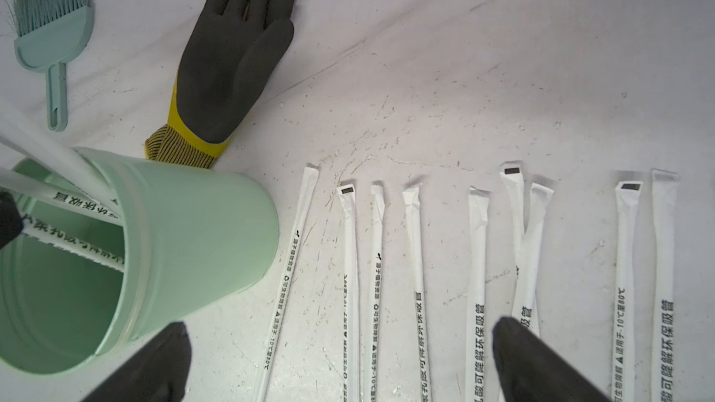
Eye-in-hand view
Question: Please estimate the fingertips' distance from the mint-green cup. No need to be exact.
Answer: 20 cm

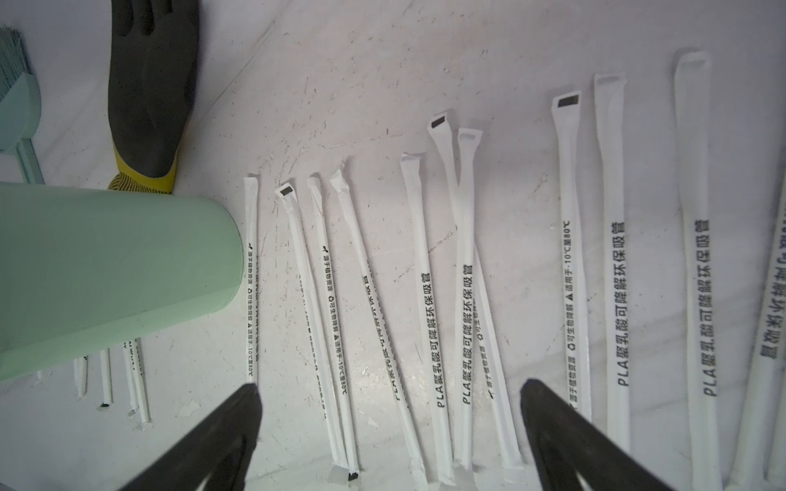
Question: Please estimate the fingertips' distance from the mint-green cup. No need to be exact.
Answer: 18 cm

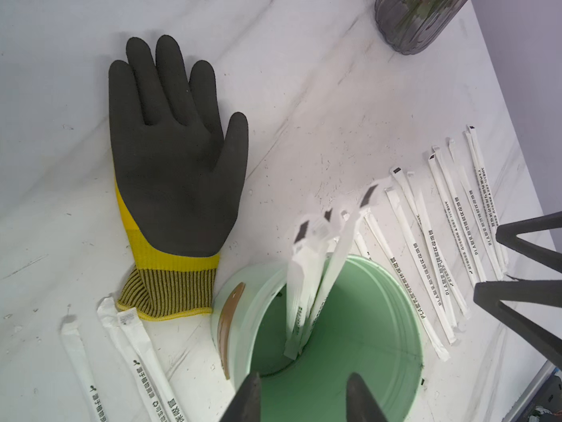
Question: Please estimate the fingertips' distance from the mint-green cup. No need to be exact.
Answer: 13 cm

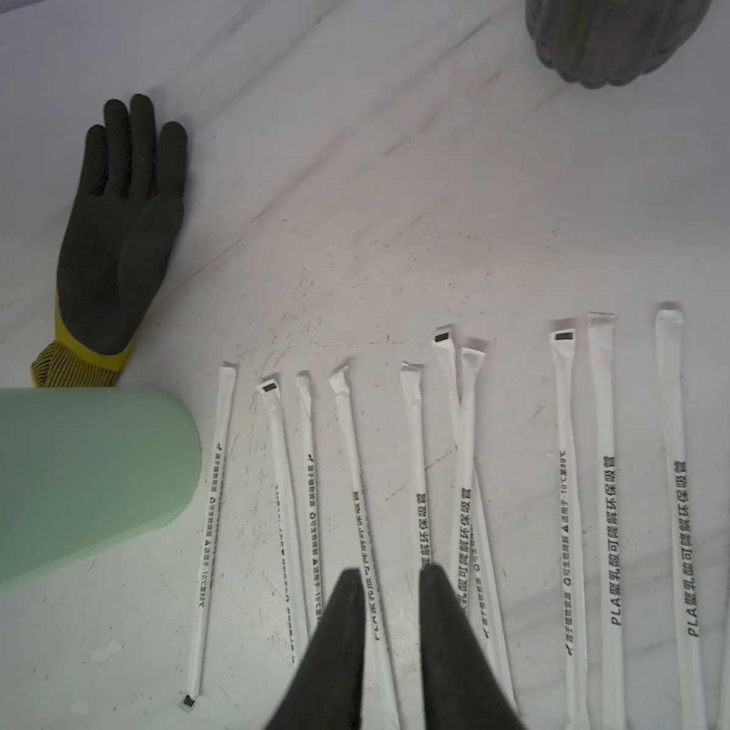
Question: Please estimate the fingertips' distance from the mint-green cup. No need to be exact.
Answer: 21 cm

